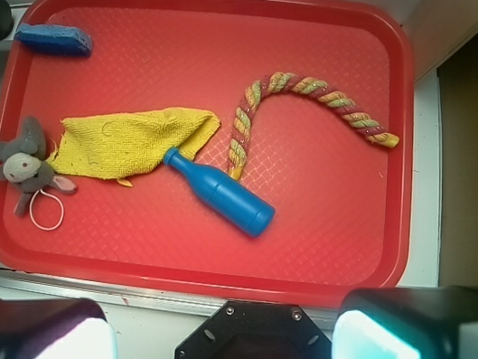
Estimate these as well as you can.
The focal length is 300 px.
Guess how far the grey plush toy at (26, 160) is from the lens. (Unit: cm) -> ~26.9 cm
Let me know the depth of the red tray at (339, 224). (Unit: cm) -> ~28.5 cm
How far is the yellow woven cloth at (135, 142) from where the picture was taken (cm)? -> ~27.3 cm
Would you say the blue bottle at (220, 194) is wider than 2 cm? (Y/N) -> Y
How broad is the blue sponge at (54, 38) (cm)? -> ~3.1 cm
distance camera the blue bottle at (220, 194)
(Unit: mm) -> ~266 mm
